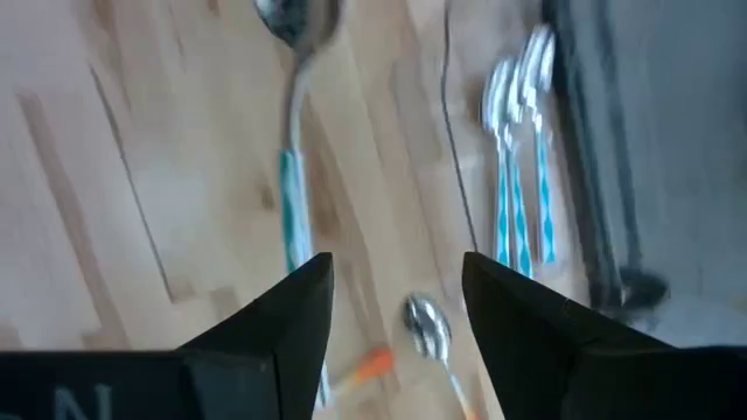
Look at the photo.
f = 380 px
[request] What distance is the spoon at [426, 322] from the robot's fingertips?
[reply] ~22.6 cm.
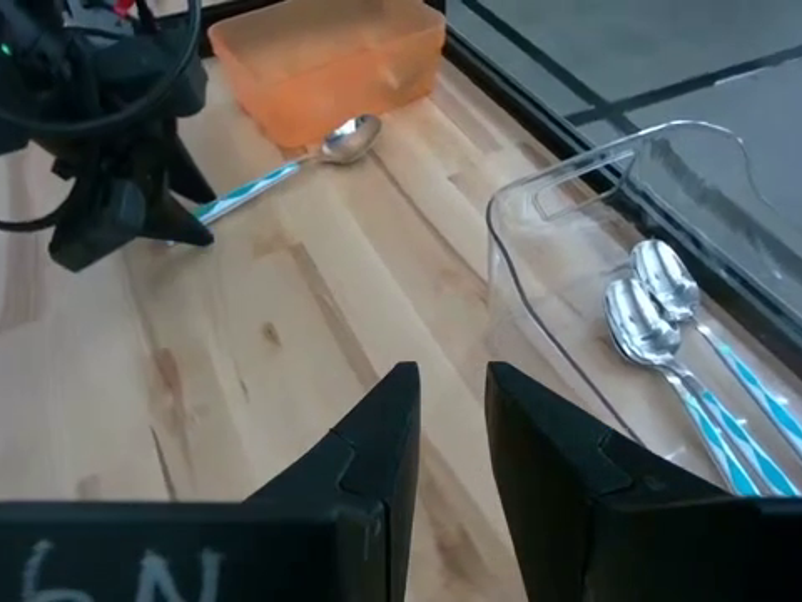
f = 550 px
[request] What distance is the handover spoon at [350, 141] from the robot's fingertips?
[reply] ~38.1 cm.
